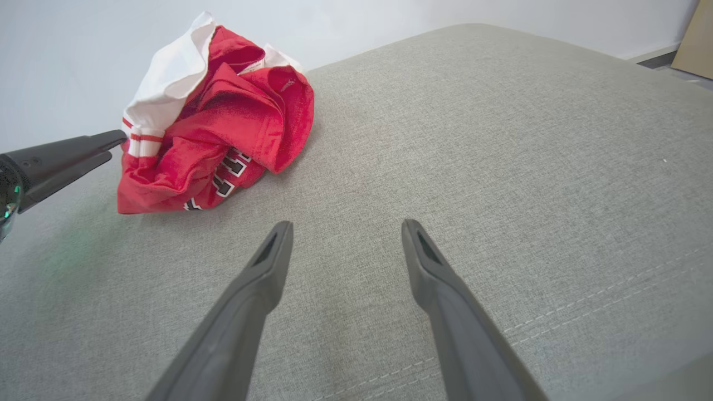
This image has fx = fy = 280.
### Is the spot at column 177, row 218 nearer the camera than the spot at column 157, row 324, or is it the reverse?
The spot at column 157, row 324.

### what is distance of the spot at column 400, row 23 to the camera
0.579 metres.

### So which is further, the spot at column 594, row 113 or the spot at column 547, row 334?
The spot at column 594, row 113.

